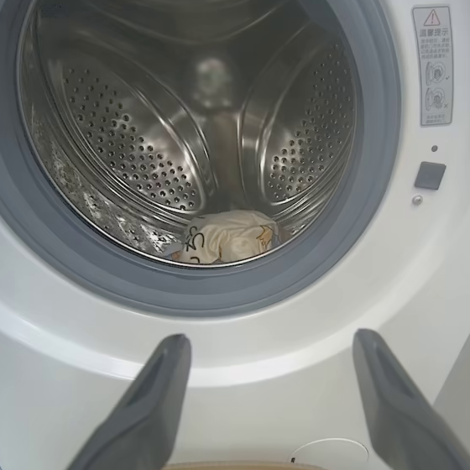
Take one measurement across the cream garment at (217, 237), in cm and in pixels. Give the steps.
Real size ≈ 12.2 cm
Edge pixels: (183, 240), (276, 233)
Size in pixels = √((276 - 183)² + (240 - 233)²) = 93 px
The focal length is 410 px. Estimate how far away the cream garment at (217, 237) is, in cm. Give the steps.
Depth = focal length × real size / size in pixels = 410 × 12.2 / 93 = 53.8 cm
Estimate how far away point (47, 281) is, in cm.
35.0
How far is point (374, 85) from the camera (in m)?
0.285
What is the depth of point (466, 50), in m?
0.277
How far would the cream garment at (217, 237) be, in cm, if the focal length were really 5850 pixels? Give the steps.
Depth = focal length × real size / size in pixels = 5850 × 12.2 / 93 = 767.4 cm
